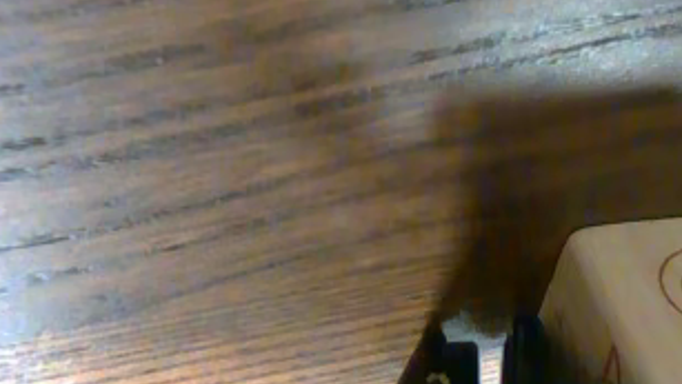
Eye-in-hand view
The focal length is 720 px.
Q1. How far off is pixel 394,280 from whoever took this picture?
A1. 87 mm

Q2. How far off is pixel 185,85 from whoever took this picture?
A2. 63 mm

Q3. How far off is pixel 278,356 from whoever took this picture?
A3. 94 mm

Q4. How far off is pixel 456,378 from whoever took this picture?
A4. 91 mm

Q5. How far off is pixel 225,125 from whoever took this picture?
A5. 67 mm

